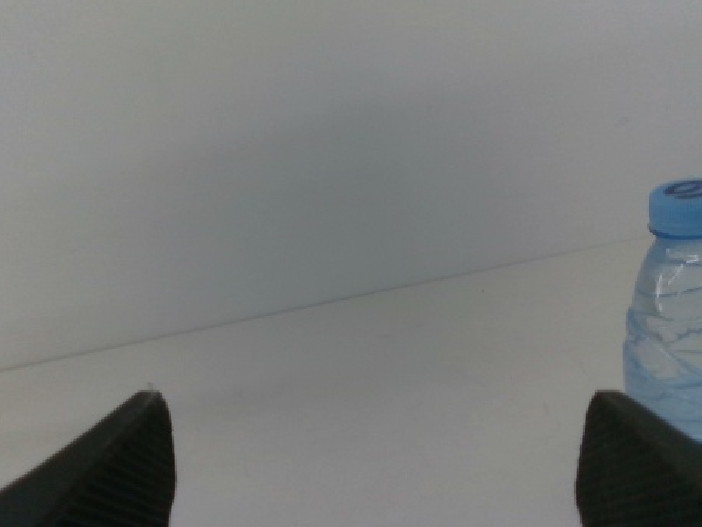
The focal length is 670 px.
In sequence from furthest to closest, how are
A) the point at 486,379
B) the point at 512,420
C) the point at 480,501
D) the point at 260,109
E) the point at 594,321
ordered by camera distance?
1. the point at 260,109
2. the point at 594,321
3. the point at 486,379
4. the point at 512,420
5. the point at 480,501

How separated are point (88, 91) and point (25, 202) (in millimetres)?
125

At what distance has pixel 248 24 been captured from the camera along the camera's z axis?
1.787 feet

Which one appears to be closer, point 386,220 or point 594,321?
point 594,321

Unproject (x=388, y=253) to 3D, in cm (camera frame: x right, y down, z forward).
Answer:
(3.4, -1.0, 62.3)

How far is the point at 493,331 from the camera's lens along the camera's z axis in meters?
0.522

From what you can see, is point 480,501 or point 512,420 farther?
point 512,420

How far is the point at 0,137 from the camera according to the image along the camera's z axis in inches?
23.17

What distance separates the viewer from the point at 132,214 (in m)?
0.615

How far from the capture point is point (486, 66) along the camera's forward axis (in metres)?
0.554

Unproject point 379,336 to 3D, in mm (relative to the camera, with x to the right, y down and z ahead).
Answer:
(24, 61, 560)

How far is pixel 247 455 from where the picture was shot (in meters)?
0.448

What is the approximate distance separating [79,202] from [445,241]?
338mm

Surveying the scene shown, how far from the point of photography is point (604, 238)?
612mm

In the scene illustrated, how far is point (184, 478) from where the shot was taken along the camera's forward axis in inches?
17.34

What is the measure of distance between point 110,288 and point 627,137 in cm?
48.9

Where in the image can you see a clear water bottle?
(698, 337)

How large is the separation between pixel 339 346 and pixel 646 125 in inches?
12.45
